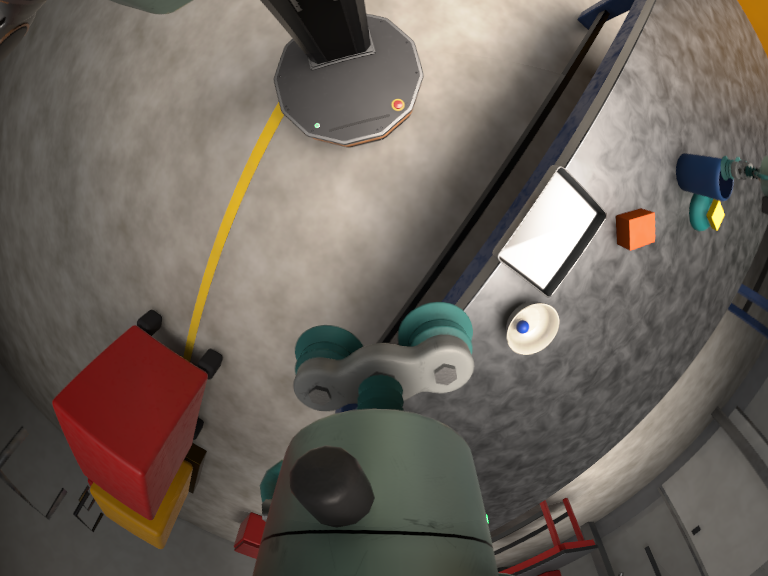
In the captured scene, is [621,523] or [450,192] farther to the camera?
[621,523]

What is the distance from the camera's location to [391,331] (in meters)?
1.35

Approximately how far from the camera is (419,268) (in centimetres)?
148.8

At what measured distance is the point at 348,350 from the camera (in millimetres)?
127

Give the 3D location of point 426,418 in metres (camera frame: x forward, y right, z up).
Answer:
(0.064, 0.010, -0.030)

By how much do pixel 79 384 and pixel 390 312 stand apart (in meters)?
1.70

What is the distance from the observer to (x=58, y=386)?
2.12 metres

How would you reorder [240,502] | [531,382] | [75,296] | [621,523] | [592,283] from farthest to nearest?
1. [621,523]
2. [240,502]
3. [75,296]
4. [531,382]
5. [592,283]

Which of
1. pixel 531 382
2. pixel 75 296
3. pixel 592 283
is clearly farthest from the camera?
pixel 75 296

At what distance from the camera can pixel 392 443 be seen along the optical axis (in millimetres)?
55

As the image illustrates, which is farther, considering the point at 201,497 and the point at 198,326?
the point at 201,497

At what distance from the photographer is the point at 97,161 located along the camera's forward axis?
120.0cm

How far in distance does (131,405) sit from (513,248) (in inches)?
66.51

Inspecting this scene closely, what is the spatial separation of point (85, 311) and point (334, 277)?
223.0 centimetres

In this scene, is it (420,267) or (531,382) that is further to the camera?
(420,267)

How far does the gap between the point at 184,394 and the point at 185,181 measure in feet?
3.70

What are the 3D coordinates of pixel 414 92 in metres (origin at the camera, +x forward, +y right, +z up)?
(0.946, 0.111, 0.712)

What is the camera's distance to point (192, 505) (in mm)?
2862

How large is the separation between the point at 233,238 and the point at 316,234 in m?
0.45

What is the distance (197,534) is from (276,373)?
451.1 cm

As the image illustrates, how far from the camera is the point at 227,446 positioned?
213.4 centimetres

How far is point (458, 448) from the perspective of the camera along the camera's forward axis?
0.06 meters

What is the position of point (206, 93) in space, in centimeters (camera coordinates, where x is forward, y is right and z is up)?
(112.0, -88.8, 97.3)
